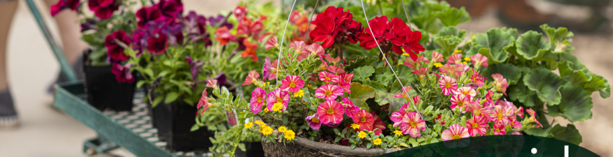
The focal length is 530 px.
(1) Measured from the camera, is the green leaf located at [573, 104] farther than the red geranium flower cluster located at [391, 37]? Return a boolean.
Solution: true
(2) what depth is the black plastic flower pot located at [180, 127] at
I need it in mm. Digits only.
Solution: 934
(3) I'm wondering how far the black plastic flower pot located at [180, 127] is from the red geranium flower cluster located at [391, 37]. I need it in mm. Digits only.
Solution: 465
(4) Out of the spot at pixel [99, 100] and the spot at pixel [329, 26], which one is the farther away?
Solution: spot at pixel [99, 100]
(5) Where along the depth axis is the spot at pixel [461, 72], counting from the camera? I need it in mm. Digits only.
Solution: 679
(6) How far away does the spot at pixel [315, 52] sit from the point where this was shot? I need it in mm. Digits only.
Solution: 647
(7) I'd like to know the distance between the spot at pixel [315, 52] and the green leaf located at [573, 104]. I need it in mm. Digits only.
Solution: 405
